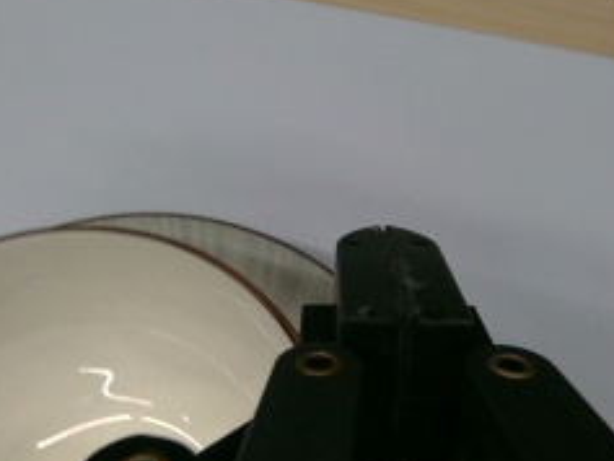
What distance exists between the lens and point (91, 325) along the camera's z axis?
0.452 feet

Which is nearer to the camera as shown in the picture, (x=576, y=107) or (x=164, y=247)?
(x=164, y=247)

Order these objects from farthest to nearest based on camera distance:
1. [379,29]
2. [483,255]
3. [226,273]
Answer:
[379,29]
[483,255]
[226,273]

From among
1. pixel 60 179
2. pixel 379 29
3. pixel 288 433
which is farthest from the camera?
pixel 379 29

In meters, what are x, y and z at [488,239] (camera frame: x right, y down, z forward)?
(0.066, 0.003, 0.203)

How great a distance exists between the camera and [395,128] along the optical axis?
229 mm

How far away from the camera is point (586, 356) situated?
0.590 ft

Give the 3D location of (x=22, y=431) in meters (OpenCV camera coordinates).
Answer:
(-0.073, 0.052, 0.146)

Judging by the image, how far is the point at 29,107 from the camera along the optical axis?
0.246m

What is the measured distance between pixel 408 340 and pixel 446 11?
262 millimetres

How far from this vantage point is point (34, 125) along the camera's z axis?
241 millimetres

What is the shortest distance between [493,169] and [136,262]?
0.146 meters

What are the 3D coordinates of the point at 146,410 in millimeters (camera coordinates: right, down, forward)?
(-41, 46, 144)

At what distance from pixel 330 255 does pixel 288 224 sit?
0.020 metres

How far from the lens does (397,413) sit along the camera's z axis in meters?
0.082

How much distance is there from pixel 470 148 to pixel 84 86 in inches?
6.63

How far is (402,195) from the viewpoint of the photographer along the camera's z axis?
8.42 inches

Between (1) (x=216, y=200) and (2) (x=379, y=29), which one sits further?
(2) (x=379, y=29)

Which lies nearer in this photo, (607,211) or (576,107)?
(607,211)

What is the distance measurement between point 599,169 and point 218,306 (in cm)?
16.7

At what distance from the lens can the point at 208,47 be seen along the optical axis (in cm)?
25.9

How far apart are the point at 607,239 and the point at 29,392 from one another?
0.629ft

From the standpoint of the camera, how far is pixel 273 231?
208 millimetres
